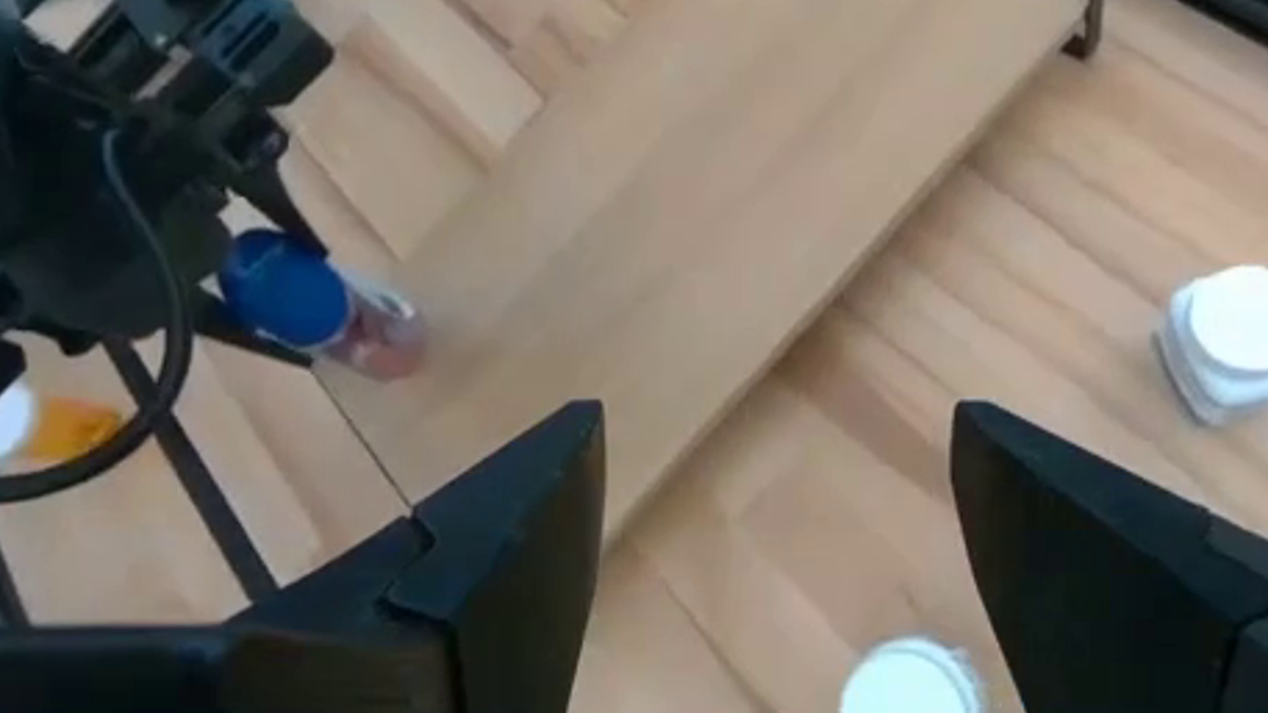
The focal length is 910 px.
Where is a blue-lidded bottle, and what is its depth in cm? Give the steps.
Position in the image: (295, 298)
Endpoints: (302, 348), (342, 272)
Size in the image = √((342 − 302)² + (348 − 272)²) = 86 px
Actual size ≈ 3.7 cm
Depth = focal length × actual size / size in the image = 910 × 3.7 / 86 = 39.2 cm
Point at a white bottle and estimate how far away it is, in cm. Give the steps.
Position in the image: (1238, 331)
Endpoints: (1213, 276), (1267, 404)
Size in the image = √((1267 − 1213)² + (404 − 276)²) = 139 px
Actual size ≈ 5.2 cm
Depth = focal length × actual size / size in the image = 910 × 5.2 / 139 = 34.0 cm
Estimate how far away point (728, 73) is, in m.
0.471
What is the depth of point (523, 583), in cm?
7.3
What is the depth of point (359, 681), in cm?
4.7
